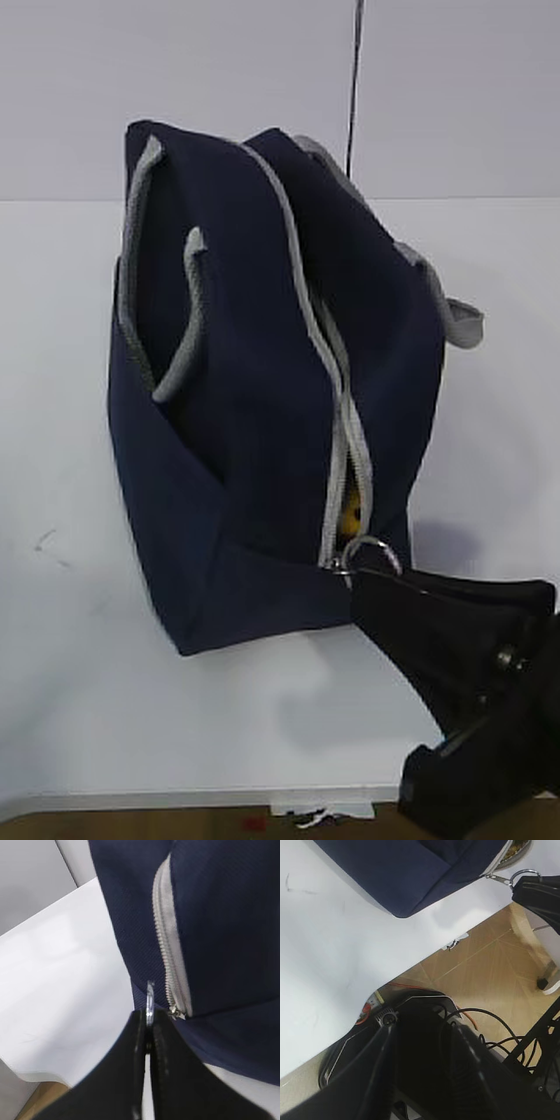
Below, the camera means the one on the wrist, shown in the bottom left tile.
Input: please estimate depth for the point at (83, 1007)
Output: 35.6 cm
Input: In this photo, does the point at (61, 884) lie less than 50 cm from the point the shot was taken from?
Output: no
Input: The point at (67, 897) to the point at (205, 906), how far?
Output: 66.9 cm
Input: Say the depth of the point at (235, 872).
Output: 10.6 cm
Input: Does the point at (252, 927) sit beyond the 9 cm mark from the camera?
Output: yes
